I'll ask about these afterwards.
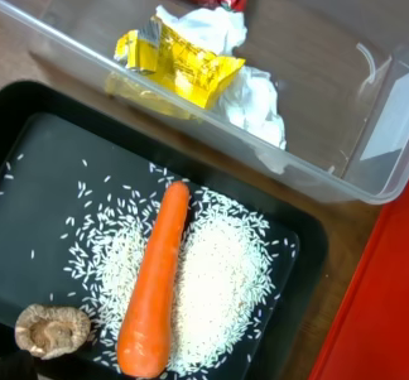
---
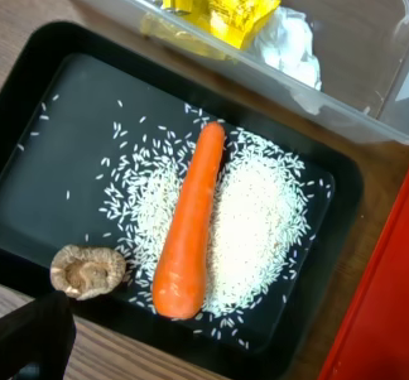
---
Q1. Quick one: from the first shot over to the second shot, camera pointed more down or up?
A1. Down.

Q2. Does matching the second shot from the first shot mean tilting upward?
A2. No.

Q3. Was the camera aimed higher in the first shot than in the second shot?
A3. Yes.

